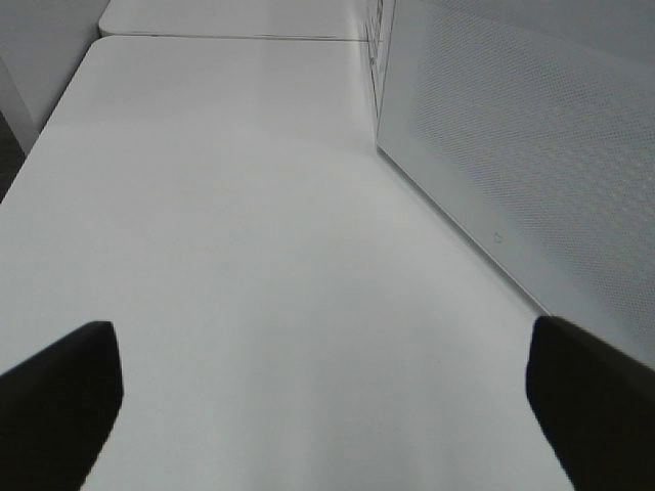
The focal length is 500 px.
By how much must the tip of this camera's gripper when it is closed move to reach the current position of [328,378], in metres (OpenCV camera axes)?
(0.002, 0.081, 0.246)

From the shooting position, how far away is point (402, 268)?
0.437m

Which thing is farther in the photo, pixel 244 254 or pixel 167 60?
pixel 167 60

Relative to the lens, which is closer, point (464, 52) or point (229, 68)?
point (464, 52)

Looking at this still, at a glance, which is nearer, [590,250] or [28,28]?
[590,250]

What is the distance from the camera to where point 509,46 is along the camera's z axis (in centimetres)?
33.9

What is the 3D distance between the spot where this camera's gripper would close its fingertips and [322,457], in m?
0.240

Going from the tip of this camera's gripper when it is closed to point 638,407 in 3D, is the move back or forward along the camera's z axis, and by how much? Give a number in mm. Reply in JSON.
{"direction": "back", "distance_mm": 37}

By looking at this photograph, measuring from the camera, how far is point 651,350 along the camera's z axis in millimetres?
316

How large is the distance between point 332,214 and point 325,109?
168 mm

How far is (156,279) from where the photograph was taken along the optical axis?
1.392 feet

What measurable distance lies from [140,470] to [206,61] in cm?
49.9

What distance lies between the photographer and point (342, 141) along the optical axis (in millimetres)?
552

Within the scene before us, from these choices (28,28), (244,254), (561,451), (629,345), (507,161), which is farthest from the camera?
(28,28)

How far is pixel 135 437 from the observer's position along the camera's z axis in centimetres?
33.6

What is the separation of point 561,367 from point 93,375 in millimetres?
98

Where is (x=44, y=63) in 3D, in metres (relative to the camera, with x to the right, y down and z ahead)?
(-0.322, -0.182, 0.584)

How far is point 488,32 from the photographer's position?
0.351 meters

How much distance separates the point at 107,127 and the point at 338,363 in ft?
1.243

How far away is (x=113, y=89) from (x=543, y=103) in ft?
1.632

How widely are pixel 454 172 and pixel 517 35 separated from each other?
135 millimetres

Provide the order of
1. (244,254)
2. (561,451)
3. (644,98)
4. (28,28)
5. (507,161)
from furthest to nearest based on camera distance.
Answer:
(28,28) > (244,254) > (507,161) > (644,98) > (561,451)

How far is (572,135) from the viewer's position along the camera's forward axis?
1.041 ft

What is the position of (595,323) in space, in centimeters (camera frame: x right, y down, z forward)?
(18.7, 7.0, 35.3)

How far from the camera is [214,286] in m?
0.420

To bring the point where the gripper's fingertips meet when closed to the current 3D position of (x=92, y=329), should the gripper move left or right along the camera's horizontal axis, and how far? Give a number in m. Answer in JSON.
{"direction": "left", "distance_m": 0.050}

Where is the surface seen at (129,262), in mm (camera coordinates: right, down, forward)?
(-169, 34, 437)
